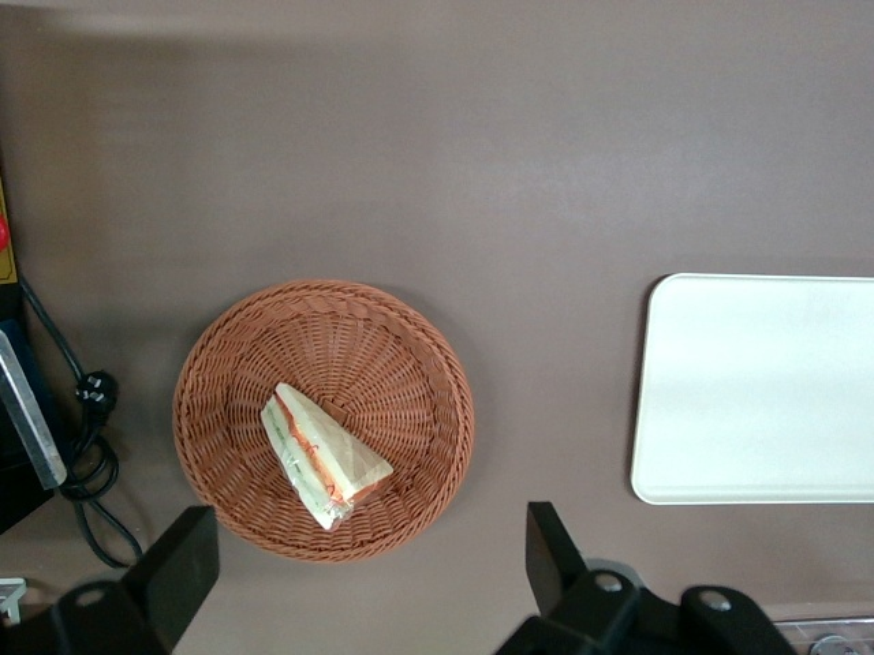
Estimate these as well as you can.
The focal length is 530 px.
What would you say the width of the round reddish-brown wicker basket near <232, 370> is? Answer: The width across the round reddish-brown wicker basket near <232, 370> works out to 29.0 cm.
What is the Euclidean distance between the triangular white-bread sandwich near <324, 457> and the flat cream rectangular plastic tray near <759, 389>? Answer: Going straight from the triangular white-bread sandwich near <324, 457> to the flat cream rectangular plastic tray near <759, 389> covers 48.0 cm.
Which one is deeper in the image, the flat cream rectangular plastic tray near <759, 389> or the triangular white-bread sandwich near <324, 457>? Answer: Of the triangular white-bread sandwich near <324, 457> and the flat cream rectangular plastic tray near <759, 389>, the one with the larger depth is the flat cream rectangular plastic tray.
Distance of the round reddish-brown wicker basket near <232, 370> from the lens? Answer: Measured from the camera, the round reddish-brown wicker basket near <232, 370> is 54.0 cm away.
